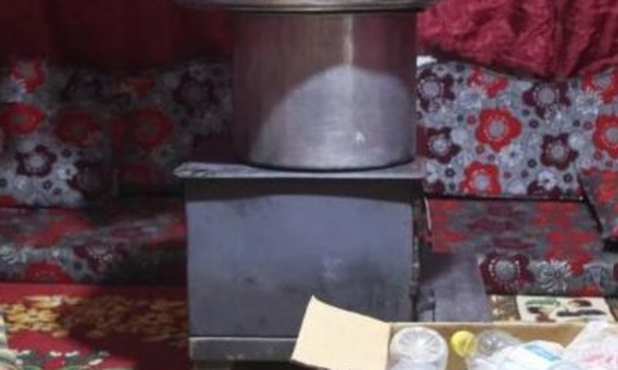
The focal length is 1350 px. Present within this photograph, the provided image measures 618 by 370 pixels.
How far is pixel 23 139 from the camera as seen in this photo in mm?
4184

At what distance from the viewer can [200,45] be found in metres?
4.23

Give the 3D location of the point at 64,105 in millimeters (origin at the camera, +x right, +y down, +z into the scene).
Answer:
(-748, -244, 4178)

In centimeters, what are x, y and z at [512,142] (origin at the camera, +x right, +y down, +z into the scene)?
(62, -13, 414)

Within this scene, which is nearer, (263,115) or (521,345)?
(521,345)

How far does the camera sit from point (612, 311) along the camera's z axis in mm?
3501

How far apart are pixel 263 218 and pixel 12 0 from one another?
1.82 m

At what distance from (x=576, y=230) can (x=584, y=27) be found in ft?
2.30

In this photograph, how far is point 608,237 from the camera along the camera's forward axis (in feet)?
11.8

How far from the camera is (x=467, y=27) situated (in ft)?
13.6

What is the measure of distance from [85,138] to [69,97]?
144mm

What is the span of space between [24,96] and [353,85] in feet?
5.77

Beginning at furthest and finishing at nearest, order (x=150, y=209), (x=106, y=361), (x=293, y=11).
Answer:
1. (x=150, y=209)
2. (x=106, y=361)
3. (x=293, y=11)

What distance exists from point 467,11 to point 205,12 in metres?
0.81

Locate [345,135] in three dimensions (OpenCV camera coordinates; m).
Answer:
(0.07, -0.10, 2.74)

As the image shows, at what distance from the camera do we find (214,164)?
2.81 m

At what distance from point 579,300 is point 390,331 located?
1396mm

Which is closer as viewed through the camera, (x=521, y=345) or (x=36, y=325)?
(x=521, y=345)

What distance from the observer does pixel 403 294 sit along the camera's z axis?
2.78m

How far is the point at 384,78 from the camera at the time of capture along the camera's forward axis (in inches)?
108

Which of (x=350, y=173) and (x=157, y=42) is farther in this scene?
(x=157, y=42)

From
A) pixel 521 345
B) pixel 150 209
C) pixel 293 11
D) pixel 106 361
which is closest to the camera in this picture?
pixel 521 345

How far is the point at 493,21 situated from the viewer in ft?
13.6
